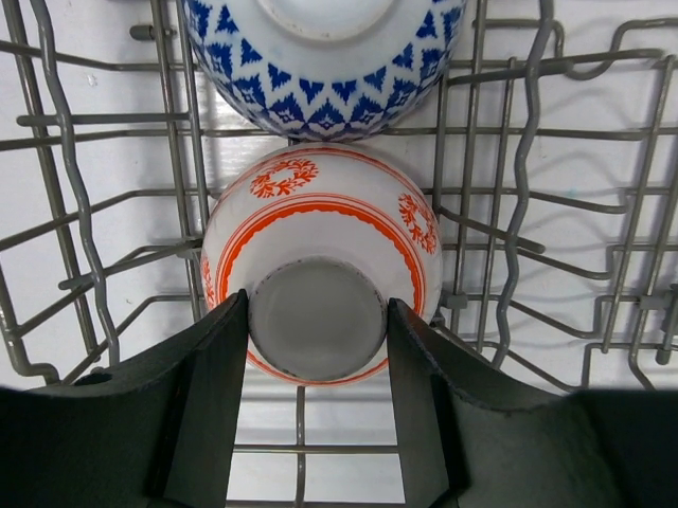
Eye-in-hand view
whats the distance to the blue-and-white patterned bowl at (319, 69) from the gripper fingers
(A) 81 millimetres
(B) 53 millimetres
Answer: (A) 81 millimetres
